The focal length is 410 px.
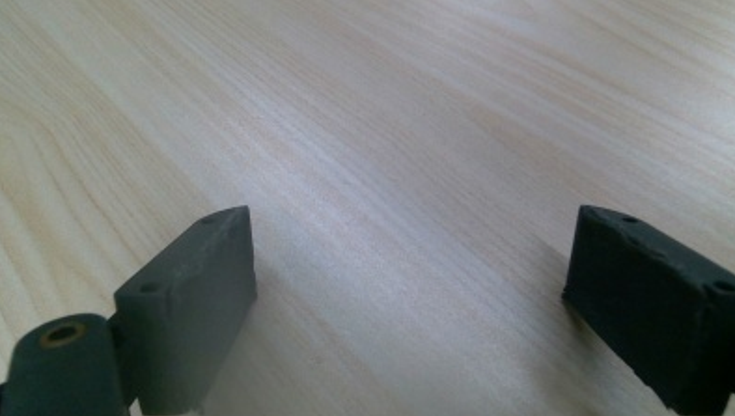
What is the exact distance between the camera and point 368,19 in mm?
152

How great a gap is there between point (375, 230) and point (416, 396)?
0.138ft

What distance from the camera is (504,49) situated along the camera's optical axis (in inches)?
5.63

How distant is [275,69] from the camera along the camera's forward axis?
0.14 m

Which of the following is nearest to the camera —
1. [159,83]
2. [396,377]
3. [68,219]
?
[396,377]

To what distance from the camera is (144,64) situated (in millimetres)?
143

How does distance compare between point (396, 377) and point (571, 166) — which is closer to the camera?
point (396, 377)

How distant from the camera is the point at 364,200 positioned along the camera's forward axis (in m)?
0.12

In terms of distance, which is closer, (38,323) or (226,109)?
(38,323)

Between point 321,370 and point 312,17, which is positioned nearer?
point 321,370

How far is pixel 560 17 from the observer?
0.15m

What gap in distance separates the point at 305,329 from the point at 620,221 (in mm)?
72

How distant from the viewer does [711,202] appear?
0.368 feet

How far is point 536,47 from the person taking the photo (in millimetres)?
143

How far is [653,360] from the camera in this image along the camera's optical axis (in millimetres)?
66

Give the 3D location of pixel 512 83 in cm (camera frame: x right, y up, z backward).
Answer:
(4.9, 4.2, -13.5)

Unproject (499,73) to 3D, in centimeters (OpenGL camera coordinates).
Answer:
(4.5, 4.6, -13.8)

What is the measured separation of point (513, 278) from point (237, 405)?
0.07 meters

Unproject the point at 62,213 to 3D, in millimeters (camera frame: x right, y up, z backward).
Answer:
(-85, -2, -115)

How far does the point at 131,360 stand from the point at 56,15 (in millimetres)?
160

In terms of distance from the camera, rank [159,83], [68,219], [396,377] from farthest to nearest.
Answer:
1. [159,83]
2. [68,219]
3. [396,377]

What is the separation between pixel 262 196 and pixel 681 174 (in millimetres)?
123

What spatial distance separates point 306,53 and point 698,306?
0.429 ft
